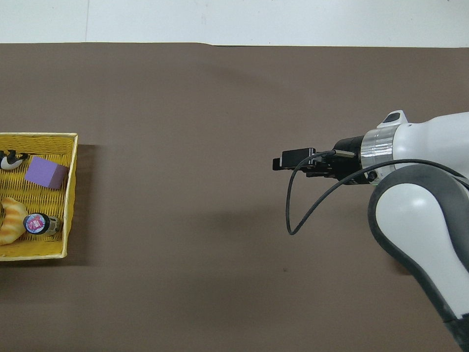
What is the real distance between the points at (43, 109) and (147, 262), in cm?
49.1
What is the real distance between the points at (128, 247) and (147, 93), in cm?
40.7
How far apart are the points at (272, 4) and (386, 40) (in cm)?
33.4
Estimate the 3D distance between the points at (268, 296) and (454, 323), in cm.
56.5
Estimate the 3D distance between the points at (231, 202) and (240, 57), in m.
0.40
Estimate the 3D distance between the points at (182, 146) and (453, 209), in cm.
66.7
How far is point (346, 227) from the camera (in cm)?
86.3
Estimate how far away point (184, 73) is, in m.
0.92
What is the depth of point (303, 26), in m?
0.94
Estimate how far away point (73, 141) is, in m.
0.83
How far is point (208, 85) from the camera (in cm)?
92.0
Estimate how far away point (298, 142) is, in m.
0.90
